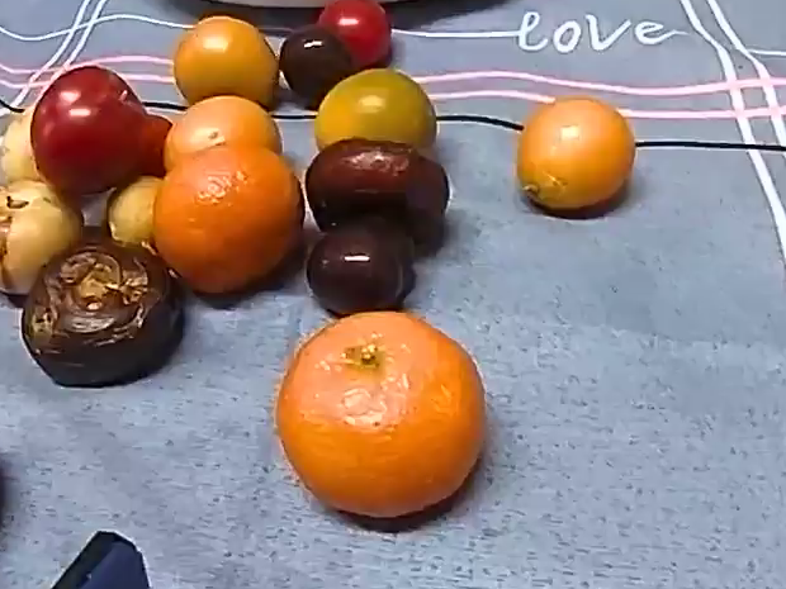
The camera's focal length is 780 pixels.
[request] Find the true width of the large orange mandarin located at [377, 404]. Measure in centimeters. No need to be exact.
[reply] ~4 centimeters
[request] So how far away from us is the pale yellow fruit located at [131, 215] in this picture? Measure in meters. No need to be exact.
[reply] ~0.22 meters
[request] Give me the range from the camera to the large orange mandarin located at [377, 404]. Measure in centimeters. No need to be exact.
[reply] ~15 centimeters
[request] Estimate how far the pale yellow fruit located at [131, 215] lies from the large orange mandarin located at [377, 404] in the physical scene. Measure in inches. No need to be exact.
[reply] ~5 inches
